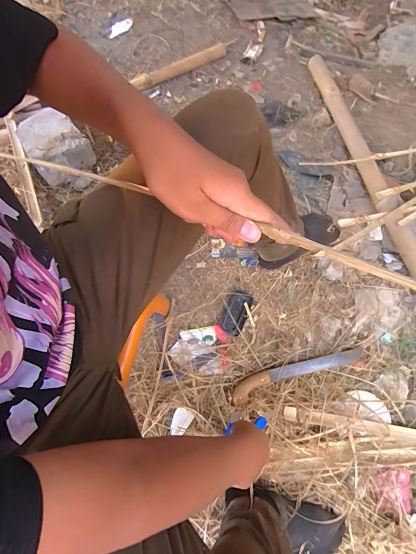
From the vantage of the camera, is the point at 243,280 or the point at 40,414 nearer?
the point at 40,414

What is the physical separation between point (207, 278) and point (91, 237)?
0.40 metres

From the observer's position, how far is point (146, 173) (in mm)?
257

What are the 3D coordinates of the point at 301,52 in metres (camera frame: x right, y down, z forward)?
(0.325, -0.780, 1.046)

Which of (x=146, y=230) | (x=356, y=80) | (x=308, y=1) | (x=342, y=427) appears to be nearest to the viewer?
(x=146, y=230)

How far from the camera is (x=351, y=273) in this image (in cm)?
78.6

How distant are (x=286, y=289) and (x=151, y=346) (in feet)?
1.22

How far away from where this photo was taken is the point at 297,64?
40.51 inches

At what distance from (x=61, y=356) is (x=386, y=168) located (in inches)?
39.52

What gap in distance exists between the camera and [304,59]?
1035 millimetres

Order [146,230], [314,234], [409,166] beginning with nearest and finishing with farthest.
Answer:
[146,230] → [314,234] → [409,166]

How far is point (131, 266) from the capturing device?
0.40 m

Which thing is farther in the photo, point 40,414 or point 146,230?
point 146,230

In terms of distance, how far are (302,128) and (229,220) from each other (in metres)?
0.82

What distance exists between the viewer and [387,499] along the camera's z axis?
632 millimetres

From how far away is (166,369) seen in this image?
0.69 meters

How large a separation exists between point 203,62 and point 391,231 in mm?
825

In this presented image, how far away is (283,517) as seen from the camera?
0.55m

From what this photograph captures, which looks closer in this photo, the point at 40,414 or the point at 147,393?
the point at 40,414

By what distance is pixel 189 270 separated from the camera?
0.78 metres

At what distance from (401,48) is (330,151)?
514mm

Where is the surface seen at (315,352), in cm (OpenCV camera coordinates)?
(25.8, 18.1, 72.6)

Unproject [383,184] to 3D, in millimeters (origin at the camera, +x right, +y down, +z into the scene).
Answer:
(499, -263, 856)
